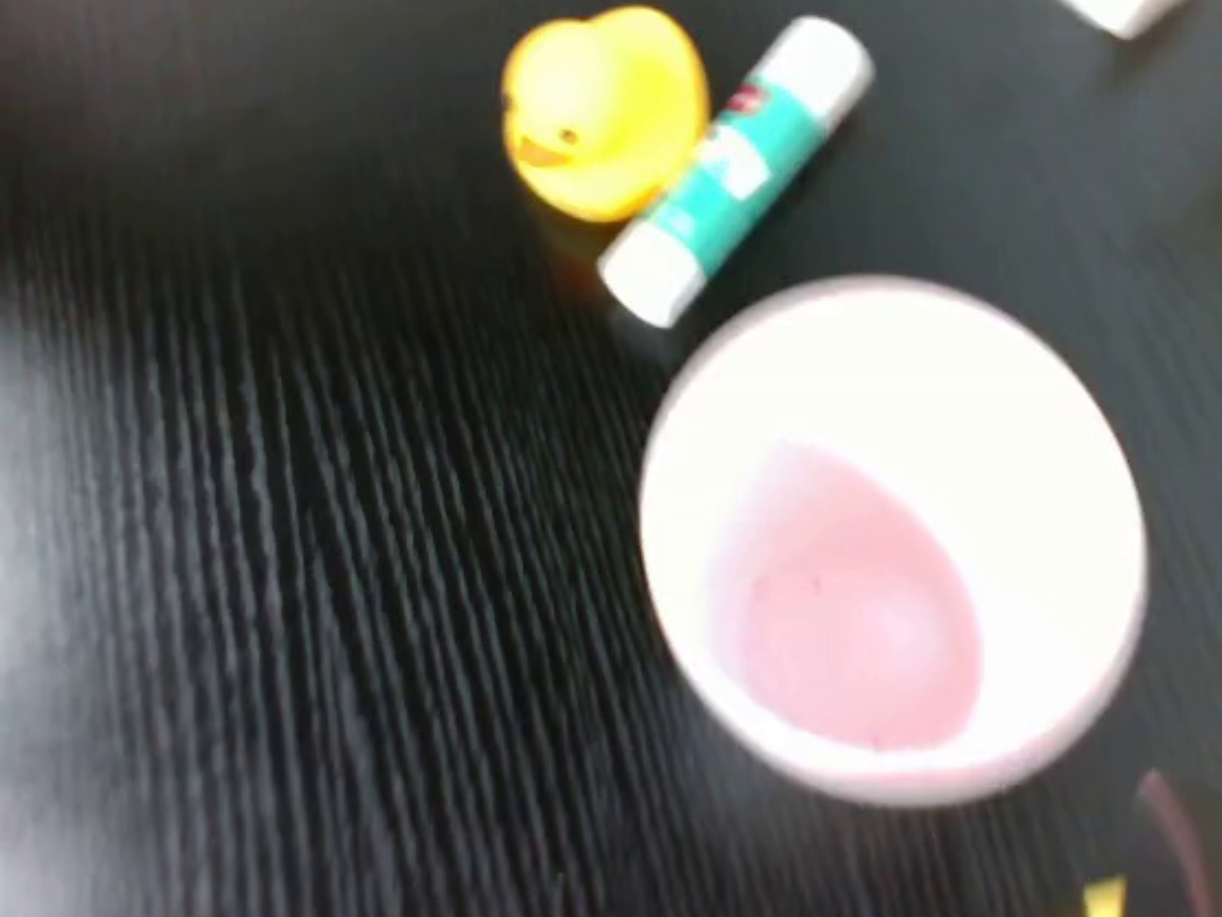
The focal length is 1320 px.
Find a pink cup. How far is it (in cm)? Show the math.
Pixel: (891, 517)
Opposite edges: (893, 280), (893, 803)
Span in the image = 803 - 280 = 523 px
Physical span: about 12.9 cm
Depth = focal length * physical span / span in the image = 1320 * 12.9 / 523 = 32.6 cm
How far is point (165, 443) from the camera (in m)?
0.33
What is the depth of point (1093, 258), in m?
0.35
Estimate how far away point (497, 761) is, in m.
0.30
